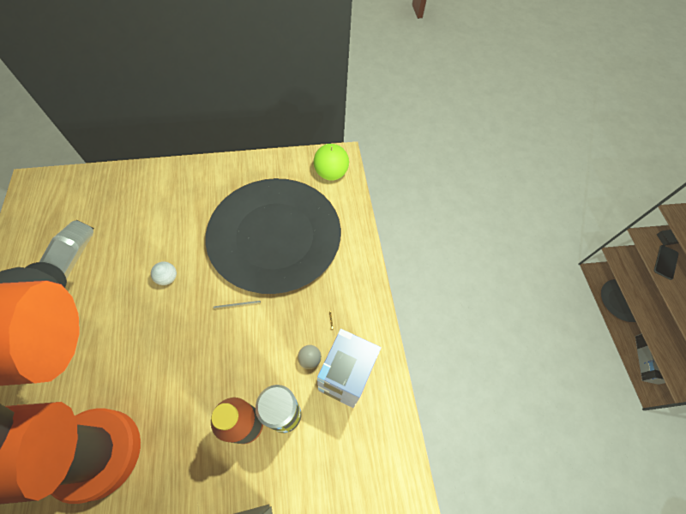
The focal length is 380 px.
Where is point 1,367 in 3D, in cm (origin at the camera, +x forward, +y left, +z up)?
(31.4, 28.2, -9.2)

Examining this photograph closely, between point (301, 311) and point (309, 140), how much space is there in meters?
0.662

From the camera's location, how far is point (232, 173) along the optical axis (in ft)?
2.729

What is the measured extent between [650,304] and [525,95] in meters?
1.470

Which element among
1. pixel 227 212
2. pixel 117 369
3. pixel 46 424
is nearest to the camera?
pixel 46 424

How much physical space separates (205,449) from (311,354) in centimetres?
21.4

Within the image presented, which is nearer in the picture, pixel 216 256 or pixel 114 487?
pixel 114 487

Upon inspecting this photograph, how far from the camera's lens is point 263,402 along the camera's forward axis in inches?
19.44

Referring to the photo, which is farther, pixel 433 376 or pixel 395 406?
pixel 433 376

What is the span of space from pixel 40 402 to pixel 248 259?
0.396 metres

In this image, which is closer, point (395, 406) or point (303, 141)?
point (395, 406)

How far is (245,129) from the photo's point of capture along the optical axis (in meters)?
1.097

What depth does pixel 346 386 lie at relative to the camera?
1.680ft

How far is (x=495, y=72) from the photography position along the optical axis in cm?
248.8

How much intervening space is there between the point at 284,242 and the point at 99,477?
1.510ft

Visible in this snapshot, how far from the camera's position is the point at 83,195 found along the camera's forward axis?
0.789 metres

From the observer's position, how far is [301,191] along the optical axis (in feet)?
2.626

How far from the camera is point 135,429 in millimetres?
578

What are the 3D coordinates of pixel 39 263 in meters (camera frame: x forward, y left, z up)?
(0.436, 0.347, -0.007)

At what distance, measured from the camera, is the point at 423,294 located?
5.708 ft

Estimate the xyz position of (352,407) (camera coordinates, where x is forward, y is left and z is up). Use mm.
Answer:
(617, -15, -244)

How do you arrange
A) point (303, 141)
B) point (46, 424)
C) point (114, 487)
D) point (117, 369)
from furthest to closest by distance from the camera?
1. point (303, 141)
2. point (117, 369)
3. point (114, 487)
4. point (46, 424)

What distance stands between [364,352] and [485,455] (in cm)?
121.4
